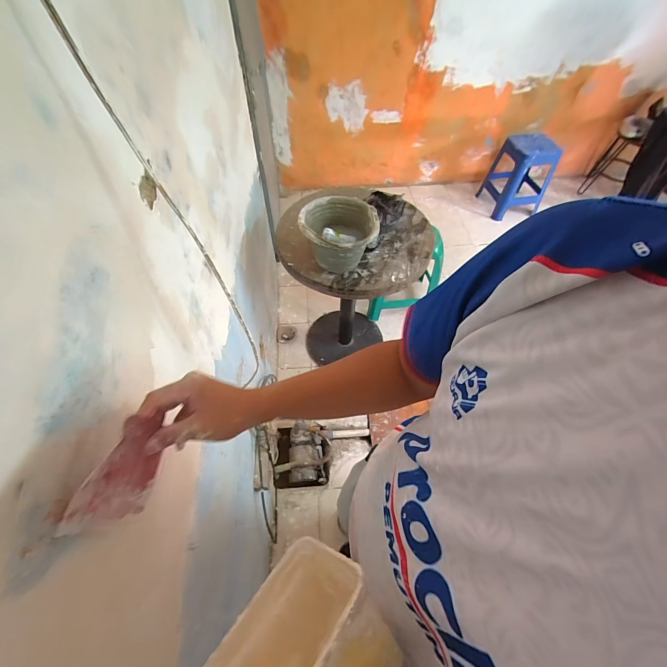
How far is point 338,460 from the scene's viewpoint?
146.1 centimetres

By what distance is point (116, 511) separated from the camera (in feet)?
1.104

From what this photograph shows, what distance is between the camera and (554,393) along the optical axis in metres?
0.190

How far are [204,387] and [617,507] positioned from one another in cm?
35.0

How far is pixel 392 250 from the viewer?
1181 mm

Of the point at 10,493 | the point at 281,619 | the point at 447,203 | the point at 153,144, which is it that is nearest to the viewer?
the point at 10,493

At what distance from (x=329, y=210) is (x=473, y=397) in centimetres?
100.2

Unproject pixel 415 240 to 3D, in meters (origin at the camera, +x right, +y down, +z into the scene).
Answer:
(0.306, -0.346, 1.210)

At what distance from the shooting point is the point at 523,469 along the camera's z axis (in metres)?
0.194

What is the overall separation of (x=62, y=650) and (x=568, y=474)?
47.1 cm

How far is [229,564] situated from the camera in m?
0.751

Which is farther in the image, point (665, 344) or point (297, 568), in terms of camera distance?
point (297, 568)

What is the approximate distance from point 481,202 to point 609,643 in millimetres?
2853

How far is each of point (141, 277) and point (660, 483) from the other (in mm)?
542

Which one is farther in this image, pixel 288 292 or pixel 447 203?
pixel 447 203

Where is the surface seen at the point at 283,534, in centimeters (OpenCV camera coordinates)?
(-19.9, 80.0, 129.1)

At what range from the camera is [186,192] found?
0.650 meters

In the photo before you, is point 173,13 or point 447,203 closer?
point 173,13

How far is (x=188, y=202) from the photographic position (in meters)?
0.657

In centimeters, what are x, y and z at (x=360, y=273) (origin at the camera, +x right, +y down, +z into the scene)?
(9.4, -20.5, 111.5)

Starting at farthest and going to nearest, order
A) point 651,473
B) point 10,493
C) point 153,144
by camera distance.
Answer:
1. point 153,144
2. point 10,493
3. point 651,473

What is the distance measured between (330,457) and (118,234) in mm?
1277

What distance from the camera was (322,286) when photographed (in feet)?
3.568
